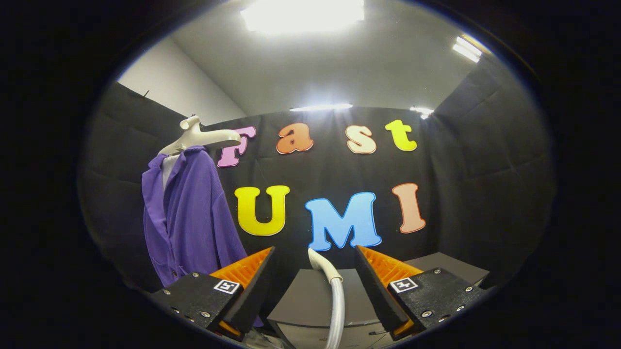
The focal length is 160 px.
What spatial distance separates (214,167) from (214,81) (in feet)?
9.024

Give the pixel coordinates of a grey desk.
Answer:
(451,265)

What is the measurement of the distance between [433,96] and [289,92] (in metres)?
2.682

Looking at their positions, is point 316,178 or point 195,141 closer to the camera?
point 195,141

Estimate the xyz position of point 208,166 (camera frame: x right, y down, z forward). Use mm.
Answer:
(-242, -37, 301)

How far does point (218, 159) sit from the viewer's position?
3.089ft

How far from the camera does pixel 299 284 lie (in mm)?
362

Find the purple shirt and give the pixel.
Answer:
[194, 218]

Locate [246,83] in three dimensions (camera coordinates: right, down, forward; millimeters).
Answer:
(-1162, -1887, 2021)

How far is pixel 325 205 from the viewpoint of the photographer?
79.7 centimetres

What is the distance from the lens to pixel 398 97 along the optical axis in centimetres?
221.8

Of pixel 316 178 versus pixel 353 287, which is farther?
pixel 316 178

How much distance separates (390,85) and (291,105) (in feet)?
6.268

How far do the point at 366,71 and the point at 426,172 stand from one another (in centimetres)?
209.1

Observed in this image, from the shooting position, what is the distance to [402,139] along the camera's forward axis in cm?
85.7

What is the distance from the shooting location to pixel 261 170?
91.5cm

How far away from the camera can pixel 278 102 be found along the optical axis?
268.8 cm

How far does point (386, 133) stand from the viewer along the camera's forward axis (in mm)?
899

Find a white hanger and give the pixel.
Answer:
[201, 138]

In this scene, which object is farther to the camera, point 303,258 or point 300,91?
point 300,91
